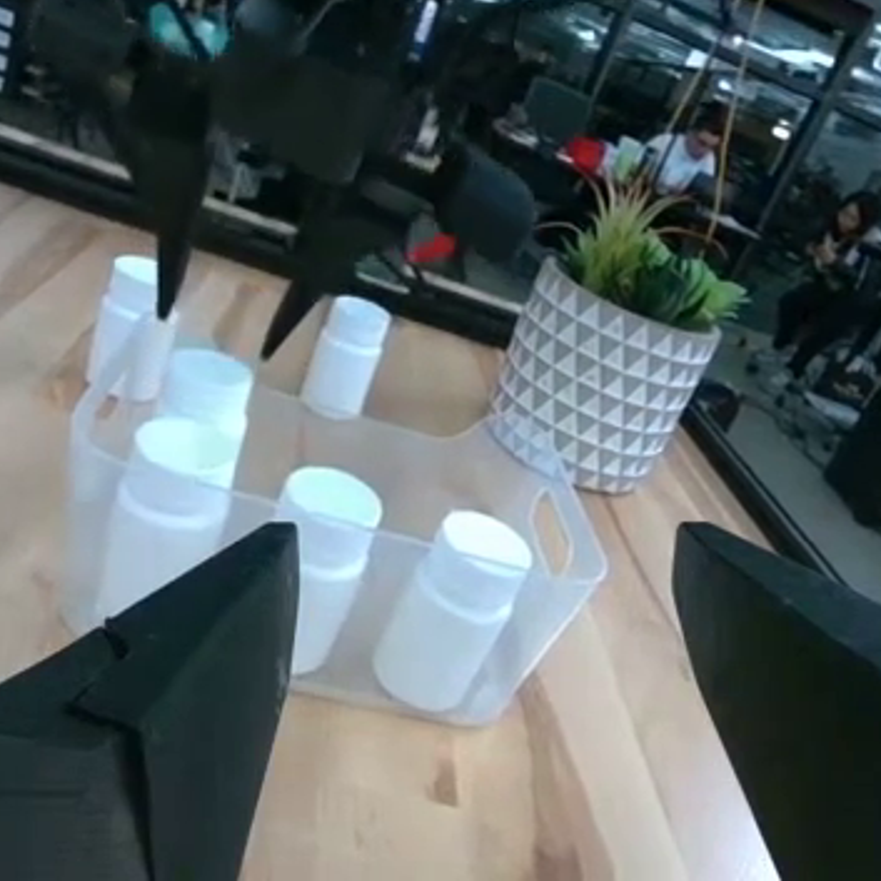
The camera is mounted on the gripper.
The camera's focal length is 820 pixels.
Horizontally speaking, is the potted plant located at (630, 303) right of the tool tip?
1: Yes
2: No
1

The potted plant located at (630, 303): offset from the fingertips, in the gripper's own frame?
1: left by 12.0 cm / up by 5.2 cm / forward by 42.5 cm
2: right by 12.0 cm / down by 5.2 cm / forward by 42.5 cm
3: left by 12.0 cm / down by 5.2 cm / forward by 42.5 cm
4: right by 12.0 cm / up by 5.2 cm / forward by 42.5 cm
2

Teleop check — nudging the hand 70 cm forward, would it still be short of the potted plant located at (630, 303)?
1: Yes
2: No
2

